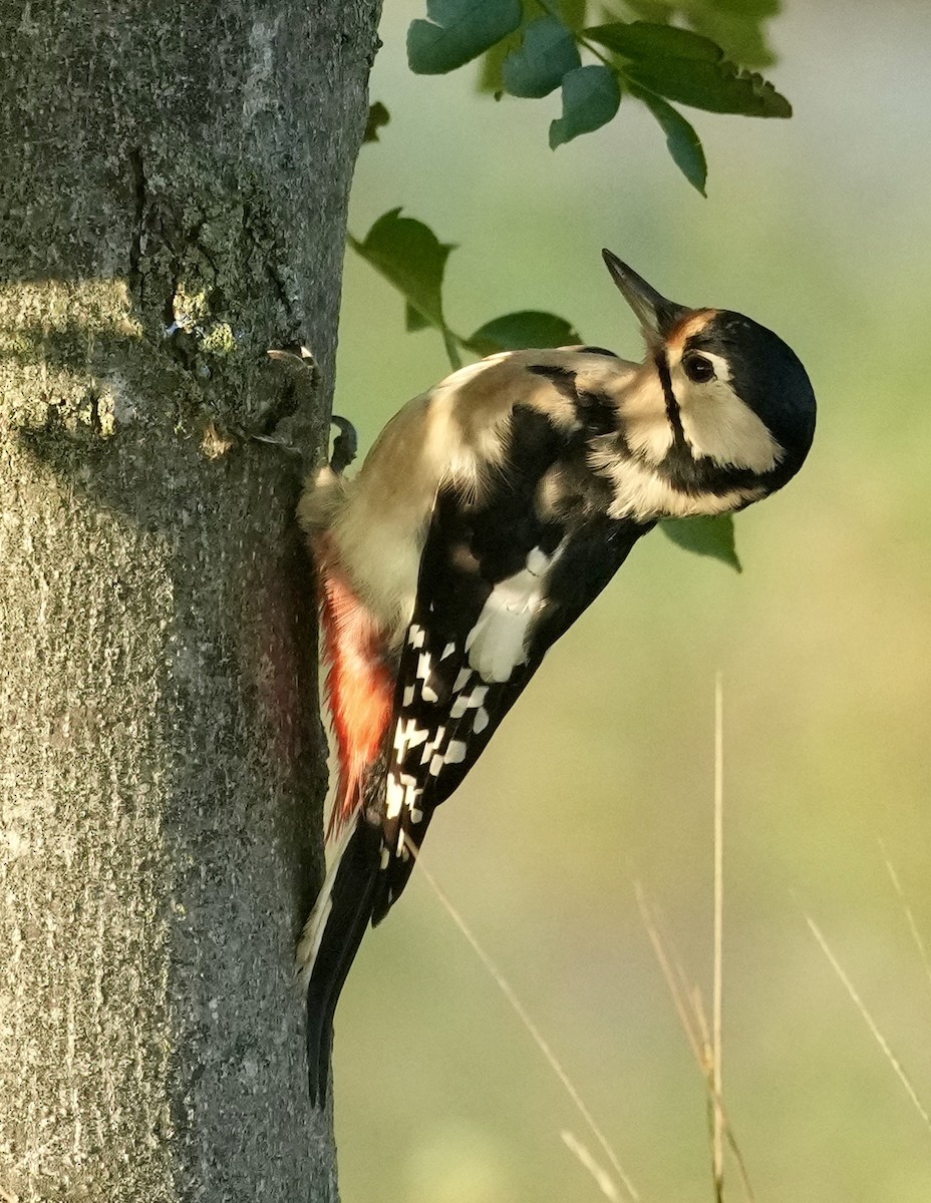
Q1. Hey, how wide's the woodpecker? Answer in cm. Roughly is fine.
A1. Approximately 7 centimetres.

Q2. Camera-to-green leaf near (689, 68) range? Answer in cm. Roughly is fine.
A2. Approximately 46 centimetres.

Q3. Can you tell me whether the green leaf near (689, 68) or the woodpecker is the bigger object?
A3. The woodpecker.

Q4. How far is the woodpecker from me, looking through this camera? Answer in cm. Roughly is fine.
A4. Approximately 54 centimetres.

